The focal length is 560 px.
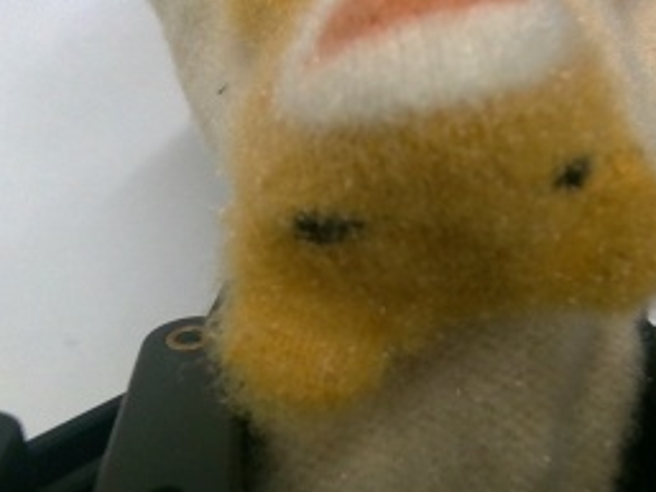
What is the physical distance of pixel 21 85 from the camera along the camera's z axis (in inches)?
7.30

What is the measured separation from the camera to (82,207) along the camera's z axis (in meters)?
0.172

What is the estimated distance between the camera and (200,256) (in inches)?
6.56

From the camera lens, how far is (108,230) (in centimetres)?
17.0

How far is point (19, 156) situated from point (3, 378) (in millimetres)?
67

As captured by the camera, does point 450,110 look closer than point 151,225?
Yes

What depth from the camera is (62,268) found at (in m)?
0.166

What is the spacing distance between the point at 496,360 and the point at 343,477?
0.023m

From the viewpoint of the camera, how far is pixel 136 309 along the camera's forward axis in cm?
16.2

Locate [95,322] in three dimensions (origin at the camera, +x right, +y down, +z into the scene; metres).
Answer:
(-0.065, 0.022, 0.161)

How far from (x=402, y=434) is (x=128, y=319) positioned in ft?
0.385

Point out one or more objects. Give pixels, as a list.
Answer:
- glove [450, 238]

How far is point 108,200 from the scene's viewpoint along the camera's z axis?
0.173 metres

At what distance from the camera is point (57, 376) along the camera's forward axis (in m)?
0.157

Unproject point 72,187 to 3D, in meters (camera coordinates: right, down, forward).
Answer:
(-0.076, -0.017, 0.174)

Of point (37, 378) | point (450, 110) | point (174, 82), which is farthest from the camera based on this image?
point (174, 82)
